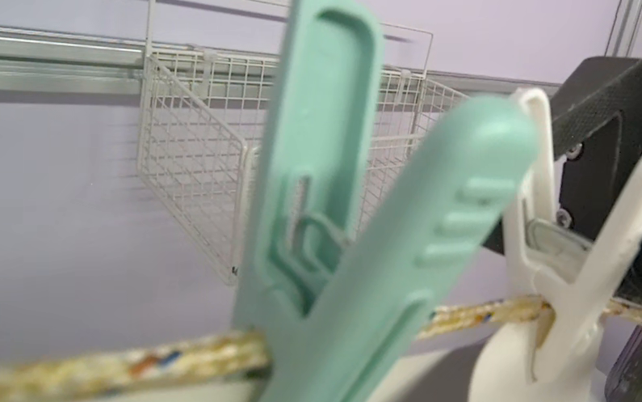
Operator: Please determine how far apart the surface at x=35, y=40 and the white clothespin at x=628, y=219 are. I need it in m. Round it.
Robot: 0.38 metres
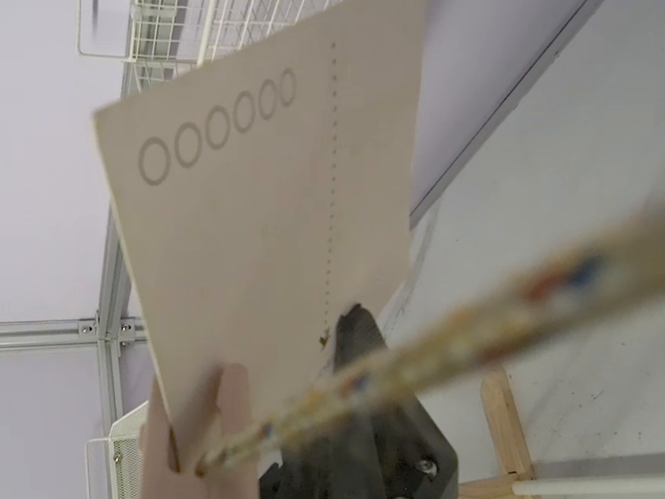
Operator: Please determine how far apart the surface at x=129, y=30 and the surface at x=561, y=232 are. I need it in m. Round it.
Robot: 0.43 metres
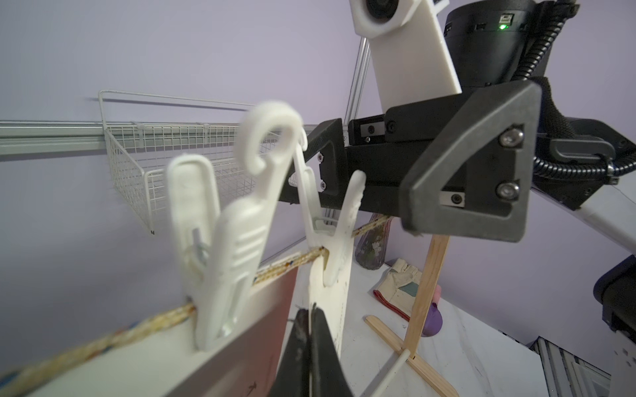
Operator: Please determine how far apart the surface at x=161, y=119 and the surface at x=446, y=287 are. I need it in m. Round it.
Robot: 0.88 metres
